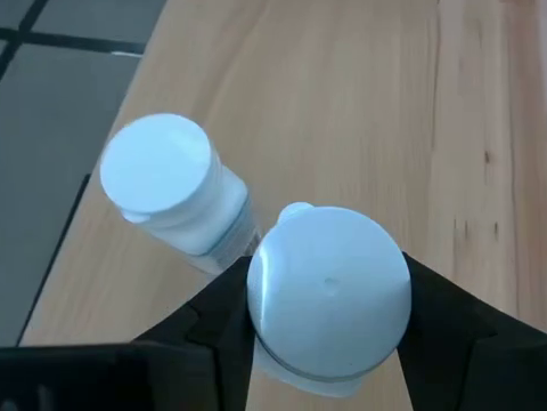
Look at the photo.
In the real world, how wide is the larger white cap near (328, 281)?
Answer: 3.8 centimetres
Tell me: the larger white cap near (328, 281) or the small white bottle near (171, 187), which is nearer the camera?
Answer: the larger white cap
